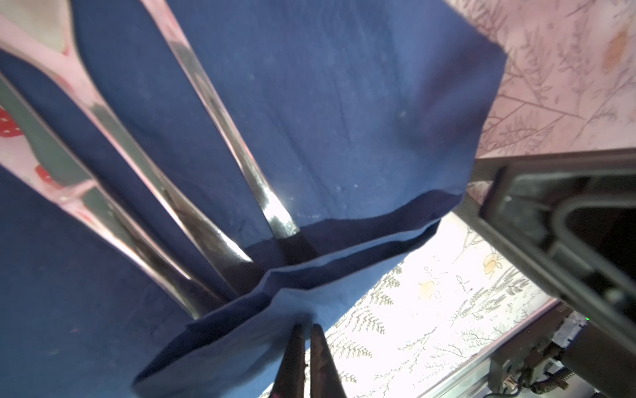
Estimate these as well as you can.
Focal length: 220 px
**Question:** What's the range from the camera to the spot at x=197, y=216?
**Answer:** 2.9 inches.

**Question:** Estimate the distance from the camera to the spot at x=214, y=31.
**Answer:** 2.4 inches.

**Question:** Could you estimate how far the spot at x=558, y=147 is from the camera?
**Answer:** 5.4 inches.

**Question:** Checking: how far is the spot at x=309, y=147 from my camera right now?
**Answer:** 3.1 inches.

**Question:** The spot at x=459, y=229 and the spot at x=495, y=264: which of them is farther from the lens?
**Answer:** The spot at x=495, y=264.

